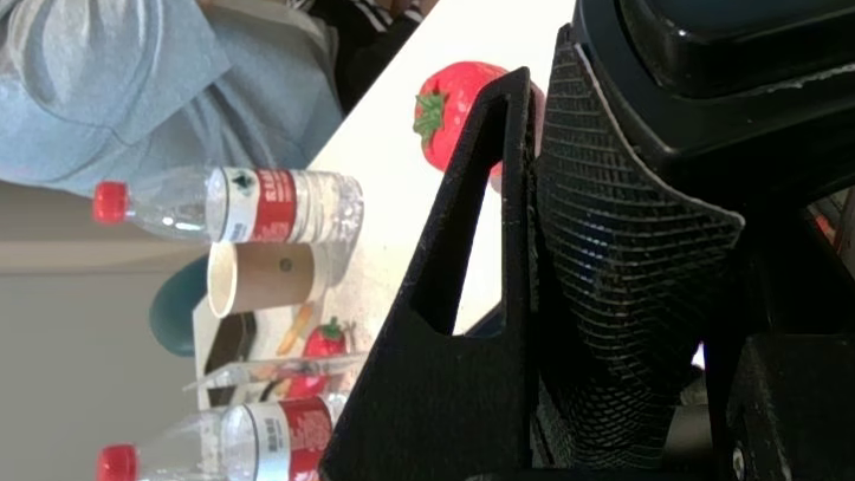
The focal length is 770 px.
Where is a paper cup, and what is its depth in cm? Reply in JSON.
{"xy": [263, 273], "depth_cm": 69.2}
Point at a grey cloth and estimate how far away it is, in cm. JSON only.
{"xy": [73, 82], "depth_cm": 79.5}
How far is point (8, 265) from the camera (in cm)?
195.4
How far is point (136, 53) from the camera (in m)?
0.812
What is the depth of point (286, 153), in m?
1.021
